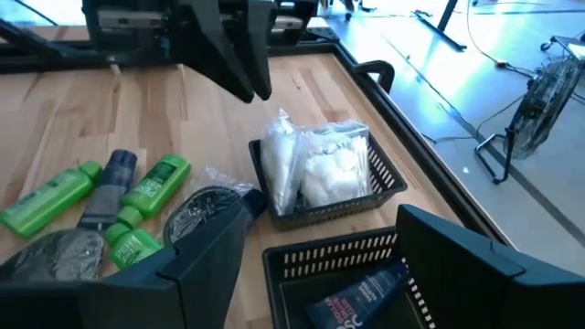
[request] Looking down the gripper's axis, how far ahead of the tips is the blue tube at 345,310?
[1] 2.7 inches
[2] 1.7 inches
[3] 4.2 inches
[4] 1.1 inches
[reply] 3
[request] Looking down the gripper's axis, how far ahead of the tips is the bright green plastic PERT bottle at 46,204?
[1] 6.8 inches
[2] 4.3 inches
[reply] 1
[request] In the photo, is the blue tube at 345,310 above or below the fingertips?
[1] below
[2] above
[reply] 1
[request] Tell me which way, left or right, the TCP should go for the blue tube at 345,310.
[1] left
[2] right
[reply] 2
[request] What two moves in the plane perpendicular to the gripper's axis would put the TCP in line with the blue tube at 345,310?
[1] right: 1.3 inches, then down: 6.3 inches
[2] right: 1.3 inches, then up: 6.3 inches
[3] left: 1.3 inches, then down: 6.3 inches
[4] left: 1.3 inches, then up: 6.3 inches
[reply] 1
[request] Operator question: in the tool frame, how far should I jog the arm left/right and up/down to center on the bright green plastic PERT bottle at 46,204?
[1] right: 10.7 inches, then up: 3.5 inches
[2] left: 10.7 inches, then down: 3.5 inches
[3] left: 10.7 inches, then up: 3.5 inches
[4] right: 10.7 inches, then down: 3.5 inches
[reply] 2
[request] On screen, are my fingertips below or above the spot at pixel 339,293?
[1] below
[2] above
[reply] 2
